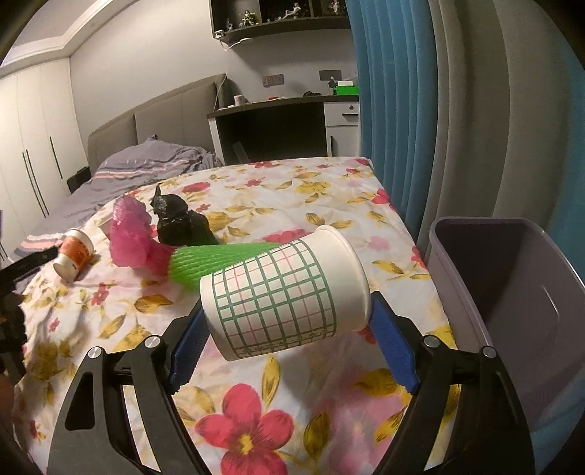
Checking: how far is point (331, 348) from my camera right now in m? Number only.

0.16

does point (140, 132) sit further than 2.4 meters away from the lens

no

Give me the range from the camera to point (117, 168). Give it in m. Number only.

1.34

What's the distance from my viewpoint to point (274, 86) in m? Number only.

1.51

